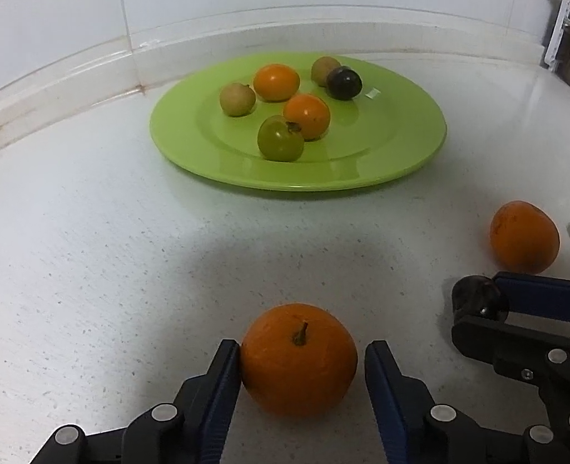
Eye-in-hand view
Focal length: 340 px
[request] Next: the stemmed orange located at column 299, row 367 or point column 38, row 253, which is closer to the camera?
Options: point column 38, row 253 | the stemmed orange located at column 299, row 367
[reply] the stemmed orange located at column 299, row 367
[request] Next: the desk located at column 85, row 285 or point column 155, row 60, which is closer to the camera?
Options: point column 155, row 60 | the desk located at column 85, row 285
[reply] the desk located at column 85, row 285
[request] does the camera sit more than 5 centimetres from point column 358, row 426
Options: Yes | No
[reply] Yes
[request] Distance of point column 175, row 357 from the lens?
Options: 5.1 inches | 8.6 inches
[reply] 5.1 inches
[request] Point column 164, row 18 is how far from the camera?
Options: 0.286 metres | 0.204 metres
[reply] 0.286 metres
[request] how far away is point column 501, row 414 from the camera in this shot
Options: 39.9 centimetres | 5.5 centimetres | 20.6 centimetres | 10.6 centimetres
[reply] 10.6 centimetres
